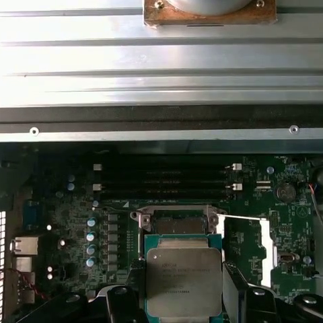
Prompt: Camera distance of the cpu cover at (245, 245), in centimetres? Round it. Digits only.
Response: 28

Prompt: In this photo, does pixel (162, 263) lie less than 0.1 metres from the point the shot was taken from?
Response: no

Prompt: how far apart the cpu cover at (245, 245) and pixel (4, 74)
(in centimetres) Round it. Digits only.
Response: 34

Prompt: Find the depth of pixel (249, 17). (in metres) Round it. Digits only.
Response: 0.31

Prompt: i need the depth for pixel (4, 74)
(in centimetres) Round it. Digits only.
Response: 33

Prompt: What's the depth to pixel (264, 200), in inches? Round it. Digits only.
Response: 11

